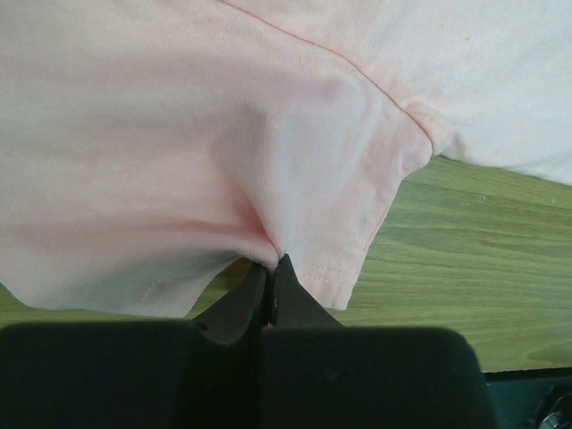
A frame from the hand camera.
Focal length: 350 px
1. Could you figure out which of pixel (133, 318) and pixel (550, 223) is farther away?
The more distant is pixel (550, 223).
2. Estimate the camera's range to pixel (305, 251).
Maybe 168 mm.
3. Estimate how far from the lens pixel (532, 298) is.
Approximately 254 mm.
4. Looking at this photo, what's the depth of pixel (414, 52)?
I'd estimate 144 mm.
